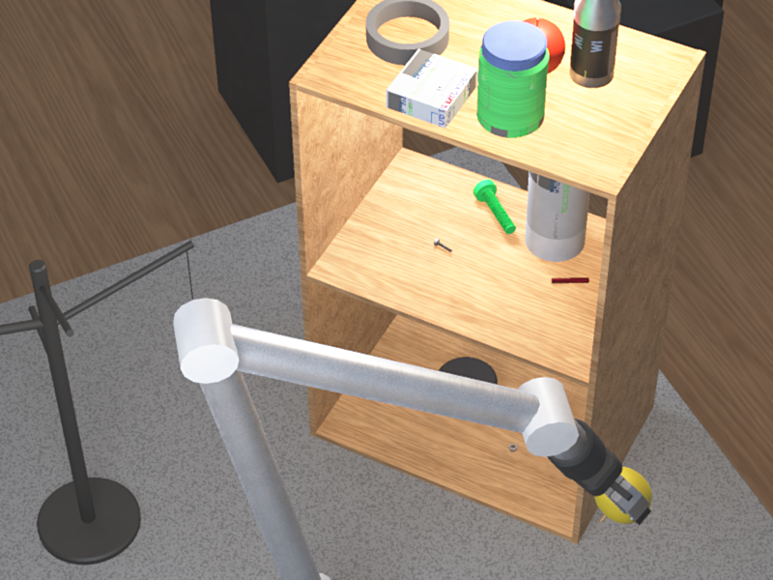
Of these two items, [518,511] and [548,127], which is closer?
[548,127]

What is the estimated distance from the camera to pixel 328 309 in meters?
2.548

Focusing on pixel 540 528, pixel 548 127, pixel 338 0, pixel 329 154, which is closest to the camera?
pixel 548 127

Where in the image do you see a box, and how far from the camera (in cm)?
[431, 88], 215.7 cm

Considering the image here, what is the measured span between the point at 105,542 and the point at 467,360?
1.823ft

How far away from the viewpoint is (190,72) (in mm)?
4198

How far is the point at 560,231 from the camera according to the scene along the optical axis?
240.9 cm

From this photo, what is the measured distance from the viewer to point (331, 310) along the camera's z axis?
2.562 metres

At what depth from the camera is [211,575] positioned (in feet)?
8.278

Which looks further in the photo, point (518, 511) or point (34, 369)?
point (34, 369)

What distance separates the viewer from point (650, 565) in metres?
2.528

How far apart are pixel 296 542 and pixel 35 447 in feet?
2.011

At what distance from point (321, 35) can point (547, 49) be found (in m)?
1.679

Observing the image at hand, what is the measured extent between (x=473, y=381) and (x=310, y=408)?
62.5 cm

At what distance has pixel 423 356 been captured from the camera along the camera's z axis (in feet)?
9.057

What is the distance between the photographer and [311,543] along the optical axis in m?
2.556

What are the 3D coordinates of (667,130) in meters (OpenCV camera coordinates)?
(0.315, -0.178, 2.194)

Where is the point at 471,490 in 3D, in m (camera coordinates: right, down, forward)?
(0.112, 0.267, 2.601)
